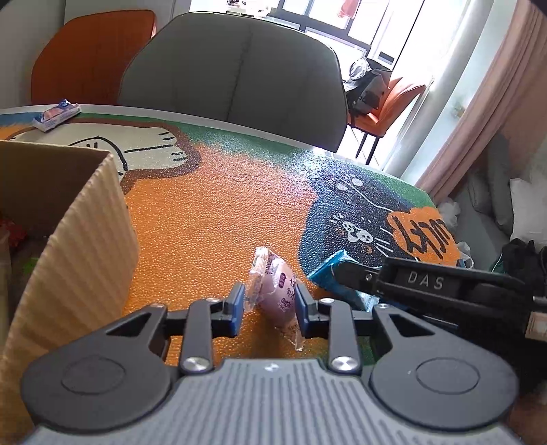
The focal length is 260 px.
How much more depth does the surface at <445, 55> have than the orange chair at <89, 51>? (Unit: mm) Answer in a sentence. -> The surface at <445, 55> is farther by 581 millimetres.
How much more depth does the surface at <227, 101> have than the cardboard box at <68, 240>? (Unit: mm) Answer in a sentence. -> The surface at <227, 101> is farther by 425 millimetres.
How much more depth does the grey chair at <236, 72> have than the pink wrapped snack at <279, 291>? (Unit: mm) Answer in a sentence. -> The grey chair at <236, 72> is farther by 323 millimetres.
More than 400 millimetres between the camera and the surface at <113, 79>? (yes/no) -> yes
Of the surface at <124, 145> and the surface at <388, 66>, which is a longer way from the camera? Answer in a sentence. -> The surface at <388, 66> is further away.
